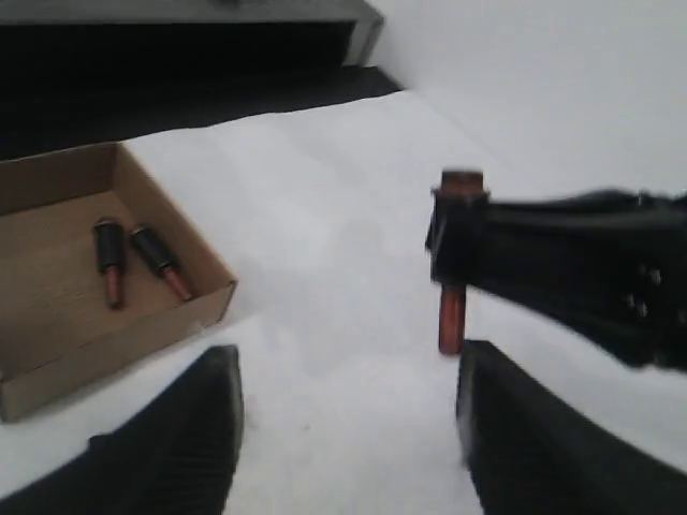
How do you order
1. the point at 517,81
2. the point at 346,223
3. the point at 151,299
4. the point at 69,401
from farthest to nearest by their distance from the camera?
1. the point at 517,81
2. the point at 346,223
3. the point at 151,299
4. the point at 69,401

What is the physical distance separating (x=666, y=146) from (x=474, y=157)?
0.218 m

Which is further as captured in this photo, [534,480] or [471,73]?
[471,73]

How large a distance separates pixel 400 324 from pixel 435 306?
0.048m

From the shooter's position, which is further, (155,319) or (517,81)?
(517,81)

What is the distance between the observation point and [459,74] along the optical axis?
722 mm

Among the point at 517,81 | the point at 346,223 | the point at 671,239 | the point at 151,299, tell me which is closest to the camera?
the point at 671,239

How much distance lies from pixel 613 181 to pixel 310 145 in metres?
0.360

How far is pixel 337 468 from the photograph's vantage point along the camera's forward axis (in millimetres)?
350

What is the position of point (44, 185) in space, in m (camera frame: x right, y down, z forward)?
(-0.217, -0.036, 0.388)

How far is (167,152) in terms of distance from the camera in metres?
0.489

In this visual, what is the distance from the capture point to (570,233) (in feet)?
0.603

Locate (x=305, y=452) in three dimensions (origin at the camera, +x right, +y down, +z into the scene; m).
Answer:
(-0.025, 0.143, 0.349)

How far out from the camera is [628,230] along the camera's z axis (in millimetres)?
176

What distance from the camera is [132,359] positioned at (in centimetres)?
34.0

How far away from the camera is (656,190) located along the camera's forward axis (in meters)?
0.602

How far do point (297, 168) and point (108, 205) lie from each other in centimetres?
19.2

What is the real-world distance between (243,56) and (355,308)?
1.139 feet

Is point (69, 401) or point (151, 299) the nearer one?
point (69, 401)

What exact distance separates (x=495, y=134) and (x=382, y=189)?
22.8 centimetres

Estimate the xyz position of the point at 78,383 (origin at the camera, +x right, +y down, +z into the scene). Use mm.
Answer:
(-156, 88, 314)

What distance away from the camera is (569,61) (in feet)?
2.037

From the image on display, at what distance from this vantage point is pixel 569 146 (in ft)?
2.149
